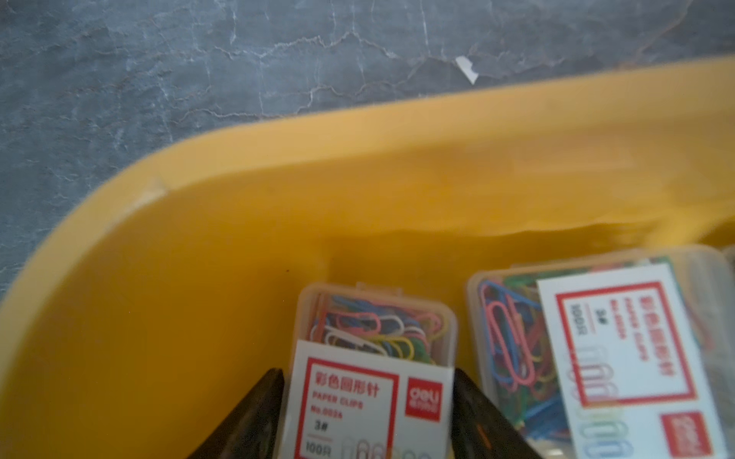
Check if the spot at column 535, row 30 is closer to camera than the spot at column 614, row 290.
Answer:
no
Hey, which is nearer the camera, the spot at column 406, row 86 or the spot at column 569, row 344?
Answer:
the spot at column 569, row 344
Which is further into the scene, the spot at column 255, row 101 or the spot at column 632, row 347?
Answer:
the spot at column 255, row 101
